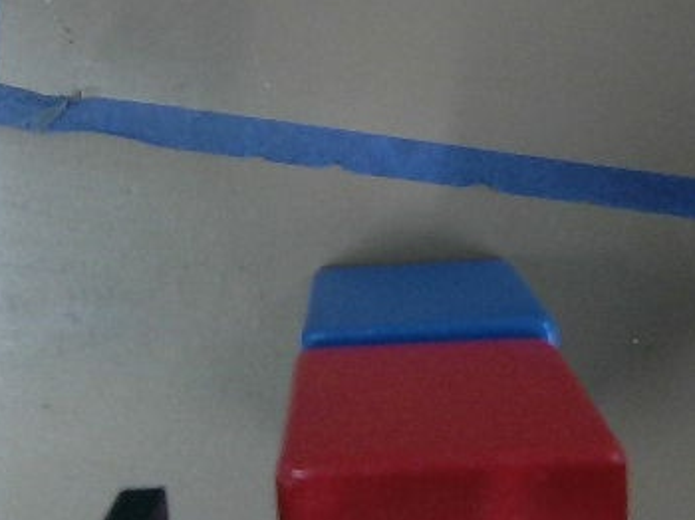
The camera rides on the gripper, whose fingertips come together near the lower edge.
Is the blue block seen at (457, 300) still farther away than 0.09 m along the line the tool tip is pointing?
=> no
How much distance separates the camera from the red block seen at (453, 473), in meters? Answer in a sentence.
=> In camera coordinates, the red block seen at (453, 473) has a depth of 0.129 m.
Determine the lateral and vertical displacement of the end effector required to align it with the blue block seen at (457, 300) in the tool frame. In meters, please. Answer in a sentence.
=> For the TCP to aim directly at the blue block seen at (457, 300), the required in-plane correction is 0.005 m to the right and 0.027 m up.
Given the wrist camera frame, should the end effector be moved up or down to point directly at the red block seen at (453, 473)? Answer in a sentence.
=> To point straight at the red block seen at (453, 473), the robot's hand shifts in its camera picture up.
